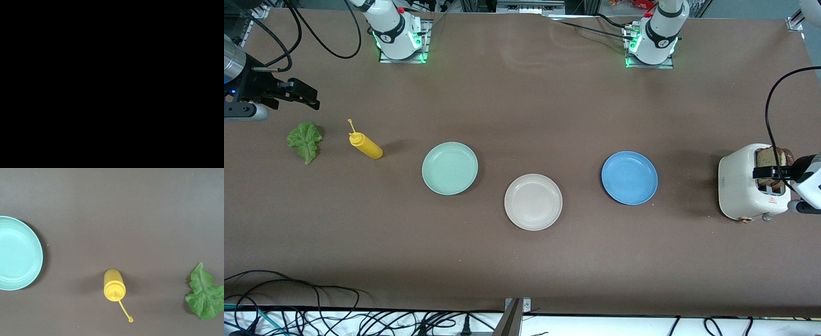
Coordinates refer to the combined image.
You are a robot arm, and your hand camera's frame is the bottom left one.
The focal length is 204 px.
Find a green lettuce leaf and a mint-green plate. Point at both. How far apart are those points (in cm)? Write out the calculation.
Green lettuce leaf: at (206, 294), depth ≈ 57.5 cm
Mint-green plate: at (5, 253), depth ≈ 55.5 cm
Offset in the image plane ≈ 57.2 cm
Depth offset = 57.5 − 55.5 = 2.0 cm
Straight-line distance = √(offset in the image plane² + depth offset²) = √(57.2² + 2.0²) = 57.2 cm
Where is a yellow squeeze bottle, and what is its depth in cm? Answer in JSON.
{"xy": [114, 285], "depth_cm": 43.4}
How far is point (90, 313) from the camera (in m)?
0.60
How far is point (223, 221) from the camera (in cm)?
54.3
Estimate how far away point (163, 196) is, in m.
0.53
